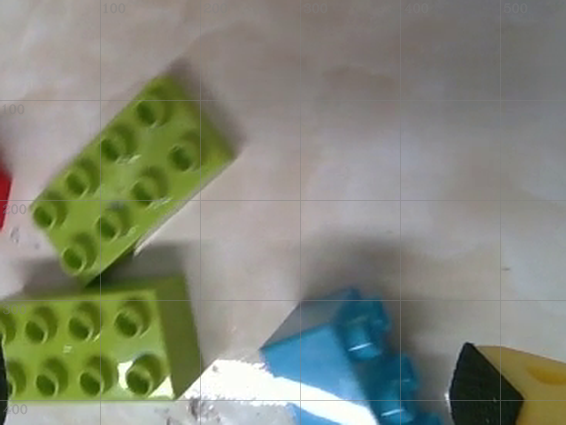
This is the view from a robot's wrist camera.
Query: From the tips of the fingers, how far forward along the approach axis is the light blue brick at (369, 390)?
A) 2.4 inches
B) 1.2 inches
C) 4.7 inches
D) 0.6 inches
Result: B) 1.2 inches
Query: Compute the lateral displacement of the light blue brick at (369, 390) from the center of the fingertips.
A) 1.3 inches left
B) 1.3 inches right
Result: B) 1.3 inches right
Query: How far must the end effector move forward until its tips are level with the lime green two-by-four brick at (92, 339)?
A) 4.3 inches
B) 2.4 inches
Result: B) 2.4 inches
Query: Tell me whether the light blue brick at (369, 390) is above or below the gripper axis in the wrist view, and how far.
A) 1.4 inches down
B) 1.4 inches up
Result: A) 1.4 inches down
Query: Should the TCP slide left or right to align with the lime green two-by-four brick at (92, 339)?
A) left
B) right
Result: A) left
